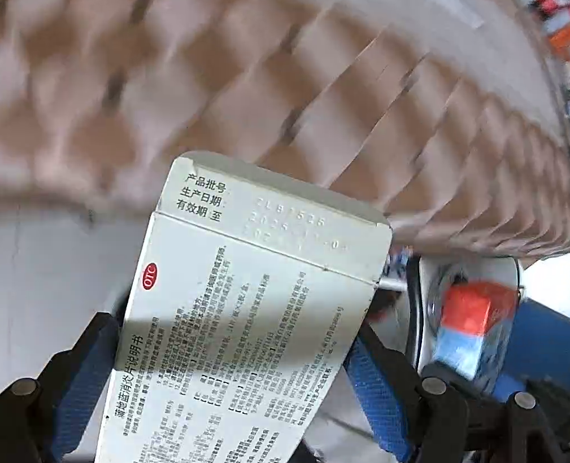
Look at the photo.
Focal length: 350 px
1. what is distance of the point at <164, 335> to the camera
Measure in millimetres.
about 106 millimeters
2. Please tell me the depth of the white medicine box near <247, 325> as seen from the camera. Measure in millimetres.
about 109 millimeters
